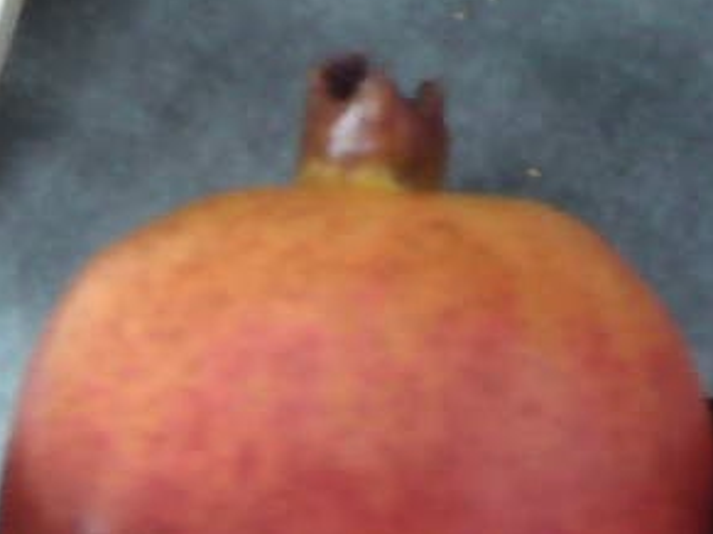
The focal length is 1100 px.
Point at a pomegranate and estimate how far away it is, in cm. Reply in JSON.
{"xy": [358, 483], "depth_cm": 8.7}
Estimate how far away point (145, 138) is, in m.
0.16
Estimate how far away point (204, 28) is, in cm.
16.0
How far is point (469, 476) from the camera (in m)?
0.09
